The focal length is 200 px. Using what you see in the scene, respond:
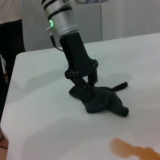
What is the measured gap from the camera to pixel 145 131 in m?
0.371

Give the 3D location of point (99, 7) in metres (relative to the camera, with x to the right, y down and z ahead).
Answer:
(0.157, -0.595, 1.673)

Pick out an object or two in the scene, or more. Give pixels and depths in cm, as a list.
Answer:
- puddle (135, 150): 33.6 cm
- rag (103, 101): 41.0 cm

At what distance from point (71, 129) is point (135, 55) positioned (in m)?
0.356

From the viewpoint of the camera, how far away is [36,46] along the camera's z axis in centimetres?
181.7

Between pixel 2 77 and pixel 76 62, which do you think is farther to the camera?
pixel 2 77

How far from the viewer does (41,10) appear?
1.656m

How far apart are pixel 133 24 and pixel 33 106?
3.323 ft

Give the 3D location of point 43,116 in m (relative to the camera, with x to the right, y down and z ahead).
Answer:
(-0.076, 0.077, 0.420)

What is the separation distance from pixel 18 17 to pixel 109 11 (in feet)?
2.328

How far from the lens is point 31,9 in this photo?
164.3 cm

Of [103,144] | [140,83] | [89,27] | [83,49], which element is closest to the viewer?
[103,144]

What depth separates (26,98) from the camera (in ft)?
1.576

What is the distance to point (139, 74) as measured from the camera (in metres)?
0.538

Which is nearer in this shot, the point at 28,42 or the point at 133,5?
the point at 133,5

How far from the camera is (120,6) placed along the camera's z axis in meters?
1.381

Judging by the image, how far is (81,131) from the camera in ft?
1.241

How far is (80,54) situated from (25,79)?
0.228 meters
